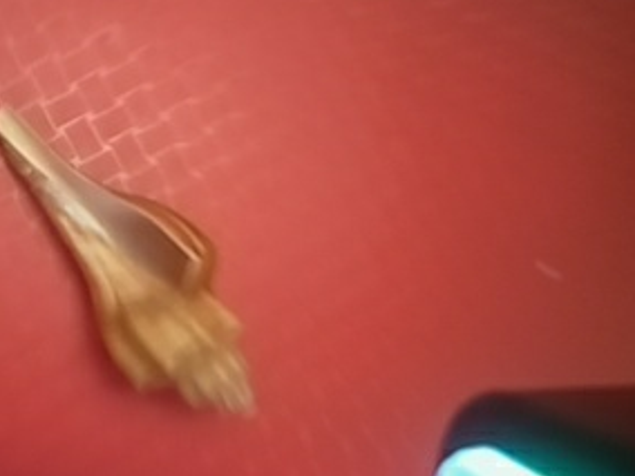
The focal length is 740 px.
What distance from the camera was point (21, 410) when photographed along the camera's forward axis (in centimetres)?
16.3

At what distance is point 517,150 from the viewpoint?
22.5 cm

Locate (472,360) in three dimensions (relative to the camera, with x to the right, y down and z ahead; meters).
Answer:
(0.043, 0.034, 0.213)

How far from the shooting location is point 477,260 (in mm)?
216

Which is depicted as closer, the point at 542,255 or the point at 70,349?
the point at 70,349

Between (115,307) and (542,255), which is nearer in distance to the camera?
(115,307)

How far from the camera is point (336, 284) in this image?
19.8 centimetres

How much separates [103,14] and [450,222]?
109mm

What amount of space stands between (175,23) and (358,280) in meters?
0.082

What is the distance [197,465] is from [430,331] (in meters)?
0.073

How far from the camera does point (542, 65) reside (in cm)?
23.1

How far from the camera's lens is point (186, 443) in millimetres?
179

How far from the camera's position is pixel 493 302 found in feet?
0.712

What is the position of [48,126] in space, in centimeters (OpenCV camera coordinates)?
(-6.4, -2.7, 17.1)

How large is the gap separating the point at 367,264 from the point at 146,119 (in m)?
0.070

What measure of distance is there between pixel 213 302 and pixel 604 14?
0.533ft

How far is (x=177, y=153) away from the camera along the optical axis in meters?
0.183

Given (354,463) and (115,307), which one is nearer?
(115,307)

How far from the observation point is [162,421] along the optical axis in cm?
17.7

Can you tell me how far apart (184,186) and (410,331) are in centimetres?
7.3

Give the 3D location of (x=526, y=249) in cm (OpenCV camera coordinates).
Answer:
(5.9, 0.3, 22.3)
